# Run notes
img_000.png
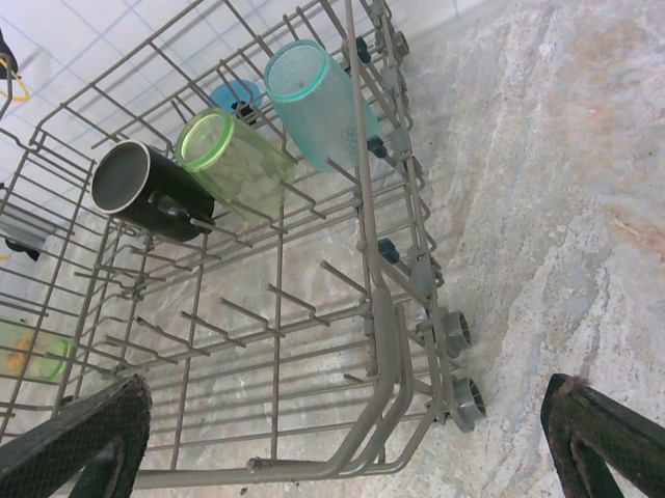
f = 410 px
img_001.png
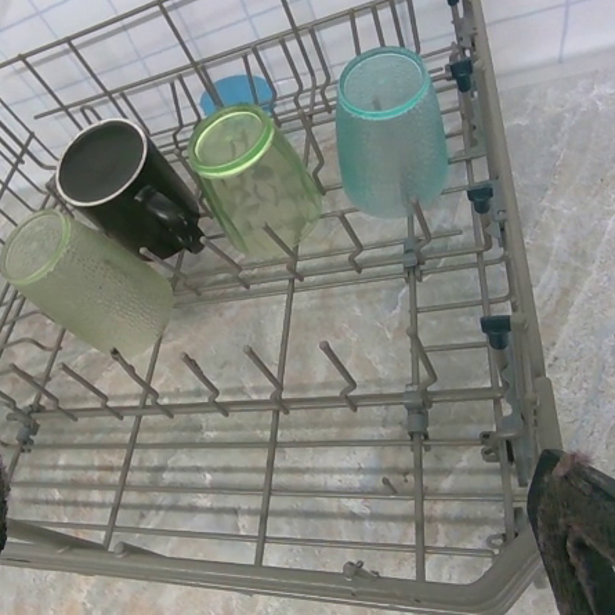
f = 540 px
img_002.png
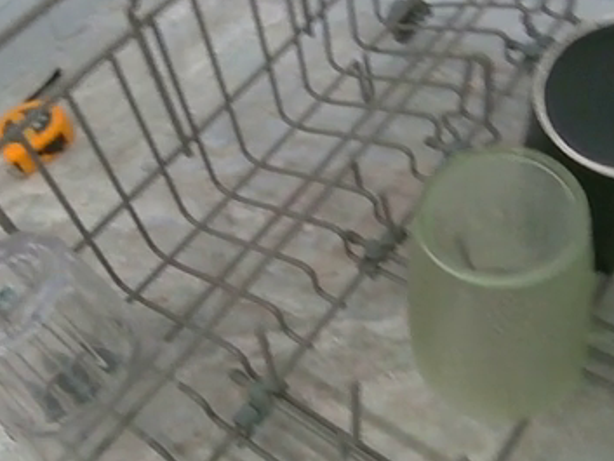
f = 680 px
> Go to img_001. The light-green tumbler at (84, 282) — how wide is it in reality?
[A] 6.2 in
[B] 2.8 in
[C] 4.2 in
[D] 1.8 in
B
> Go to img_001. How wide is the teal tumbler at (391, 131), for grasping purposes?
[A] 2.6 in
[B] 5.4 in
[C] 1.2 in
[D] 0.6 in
A
